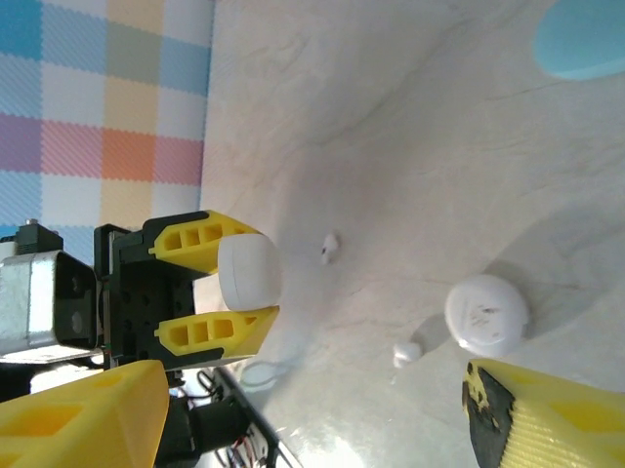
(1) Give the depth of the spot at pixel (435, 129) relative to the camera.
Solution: Approximately 27.9cm.
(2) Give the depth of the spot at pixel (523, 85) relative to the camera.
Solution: Approximately 22.6cm.
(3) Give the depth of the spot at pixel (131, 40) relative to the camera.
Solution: Approximately 65.5cm.
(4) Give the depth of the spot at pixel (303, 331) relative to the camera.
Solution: Approximately 42.4cm.
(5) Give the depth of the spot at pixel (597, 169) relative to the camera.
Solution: Approximately 19.5cm.
